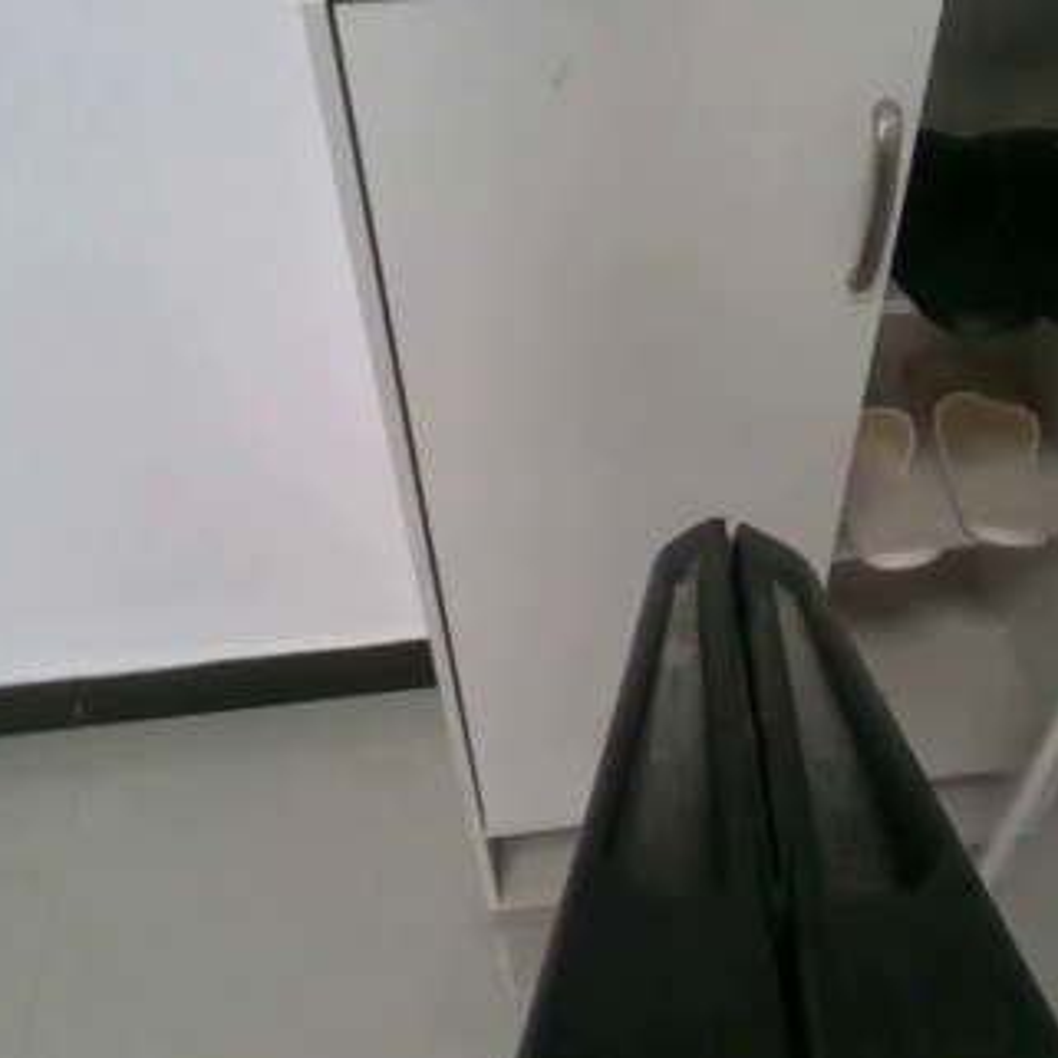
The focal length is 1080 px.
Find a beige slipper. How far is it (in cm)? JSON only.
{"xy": [987, 430], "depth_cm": 97.0}
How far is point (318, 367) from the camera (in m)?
0.952
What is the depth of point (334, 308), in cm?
90.7
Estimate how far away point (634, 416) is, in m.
0.646
